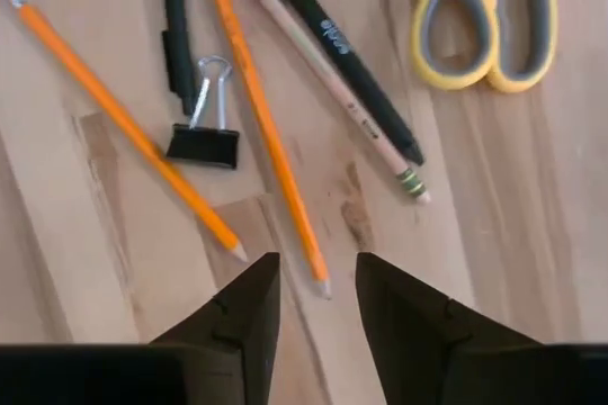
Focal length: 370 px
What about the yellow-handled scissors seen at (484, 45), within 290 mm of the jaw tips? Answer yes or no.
yes
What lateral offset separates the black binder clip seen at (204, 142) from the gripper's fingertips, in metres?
0.05 m to the left
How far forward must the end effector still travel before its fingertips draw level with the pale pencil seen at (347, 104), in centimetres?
8 cm
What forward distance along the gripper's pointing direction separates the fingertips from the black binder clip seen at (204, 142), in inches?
3 in
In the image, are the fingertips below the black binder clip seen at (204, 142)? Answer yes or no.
yes
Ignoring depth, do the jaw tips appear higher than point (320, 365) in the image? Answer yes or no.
yes
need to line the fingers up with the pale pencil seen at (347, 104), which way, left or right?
right
